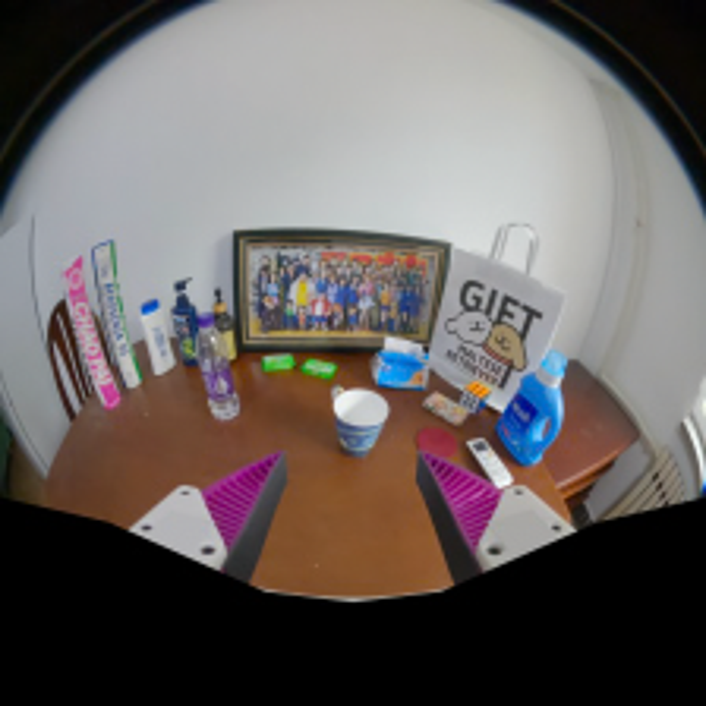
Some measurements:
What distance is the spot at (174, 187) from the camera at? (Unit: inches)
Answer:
22.0
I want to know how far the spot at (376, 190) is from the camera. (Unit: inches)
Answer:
26.5
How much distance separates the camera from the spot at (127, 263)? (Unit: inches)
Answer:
24.9
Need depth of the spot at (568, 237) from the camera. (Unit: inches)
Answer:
30.7
